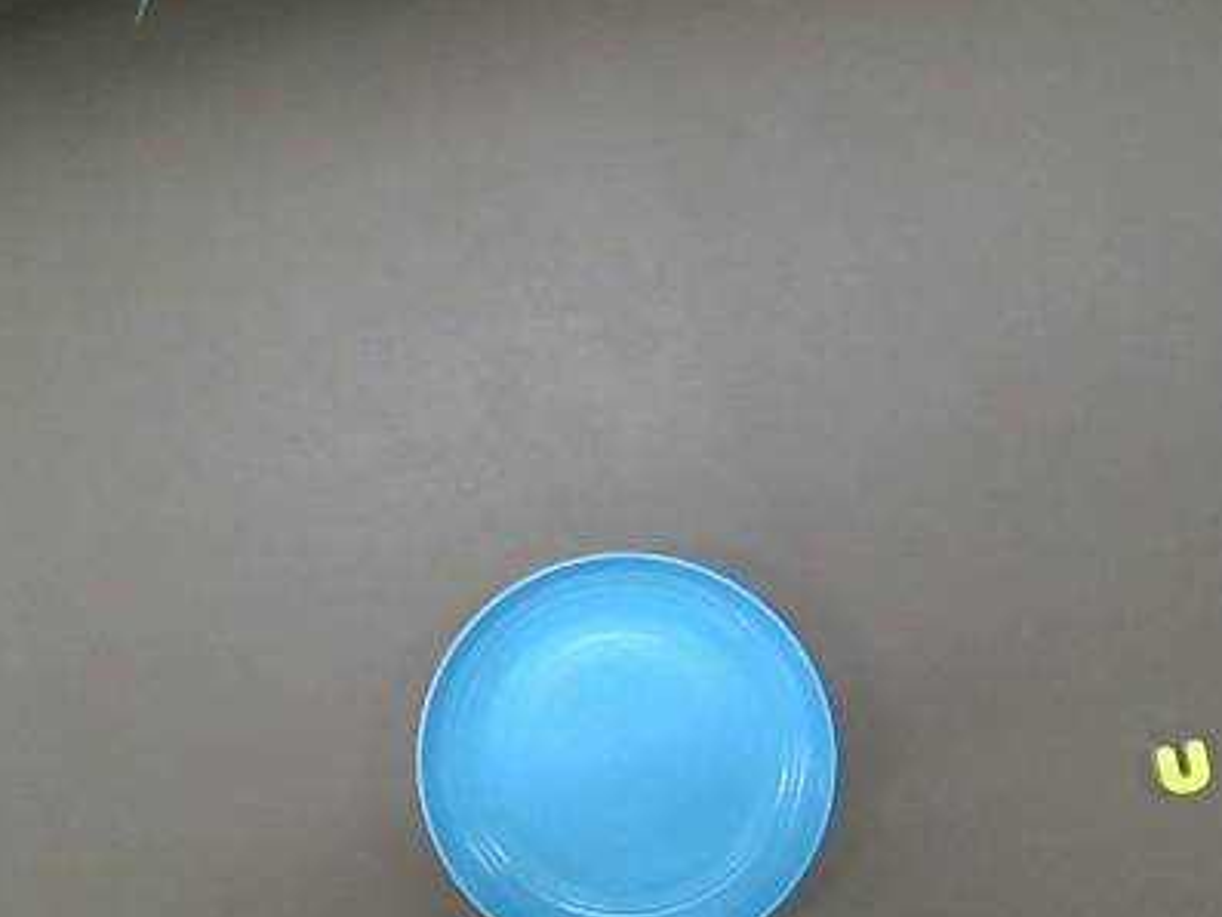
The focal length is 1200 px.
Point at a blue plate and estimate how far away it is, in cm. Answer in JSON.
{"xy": [629, 746], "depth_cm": 57.6}
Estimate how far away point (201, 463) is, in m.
0.588
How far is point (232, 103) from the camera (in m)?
0.588
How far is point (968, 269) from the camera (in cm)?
57.7
